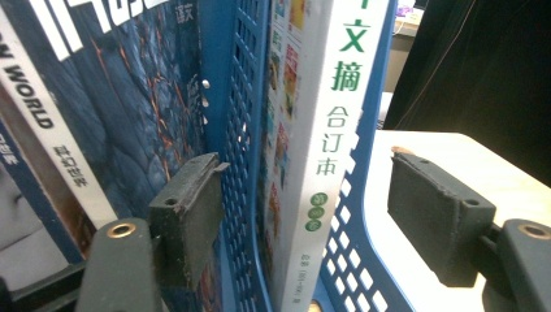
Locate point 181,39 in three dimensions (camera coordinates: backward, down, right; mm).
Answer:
(-193, -80, -65)

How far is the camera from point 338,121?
0.095 m

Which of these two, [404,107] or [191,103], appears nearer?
[191,103]

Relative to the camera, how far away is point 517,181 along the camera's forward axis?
51.8 cm

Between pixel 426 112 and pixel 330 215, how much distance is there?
1.640 meters

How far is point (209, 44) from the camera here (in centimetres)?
24.0

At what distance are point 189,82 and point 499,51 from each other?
5.478 ft

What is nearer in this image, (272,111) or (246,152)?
(272,111)

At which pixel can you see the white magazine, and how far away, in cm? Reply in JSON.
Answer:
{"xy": [324, 150], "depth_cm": 10.0}

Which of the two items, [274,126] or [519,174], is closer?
[274,126]

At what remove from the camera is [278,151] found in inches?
5.30

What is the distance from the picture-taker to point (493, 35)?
51.64 inches

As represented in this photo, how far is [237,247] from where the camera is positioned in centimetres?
21.5

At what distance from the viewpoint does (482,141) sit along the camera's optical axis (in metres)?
1.433

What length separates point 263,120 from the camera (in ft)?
0.534

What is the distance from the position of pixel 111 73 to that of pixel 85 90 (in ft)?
0.064

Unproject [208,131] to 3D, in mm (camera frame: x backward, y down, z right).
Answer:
(-286, -24, -69)

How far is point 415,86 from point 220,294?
5.058 feet
